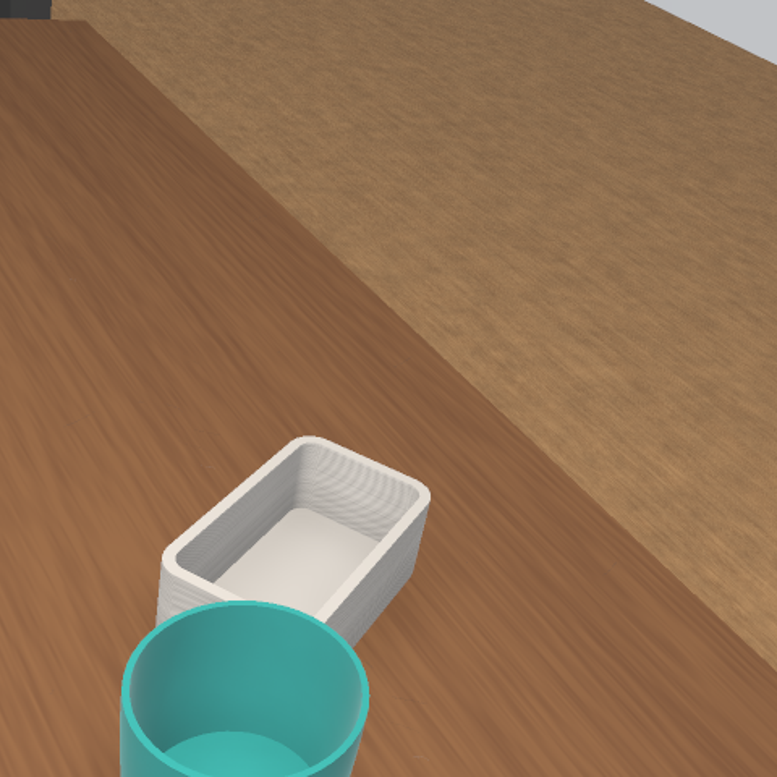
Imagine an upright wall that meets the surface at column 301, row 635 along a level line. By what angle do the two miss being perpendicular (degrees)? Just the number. 89
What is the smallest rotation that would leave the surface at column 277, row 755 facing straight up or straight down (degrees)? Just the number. 0
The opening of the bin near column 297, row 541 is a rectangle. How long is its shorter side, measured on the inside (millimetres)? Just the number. 85
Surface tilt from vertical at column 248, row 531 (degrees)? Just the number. 0
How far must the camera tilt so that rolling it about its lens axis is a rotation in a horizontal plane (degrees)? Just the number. 58
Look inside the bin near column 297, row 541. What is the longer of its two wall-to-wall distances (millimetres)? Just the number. 148
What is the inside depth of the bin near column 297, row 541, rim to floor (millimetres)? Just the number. 54
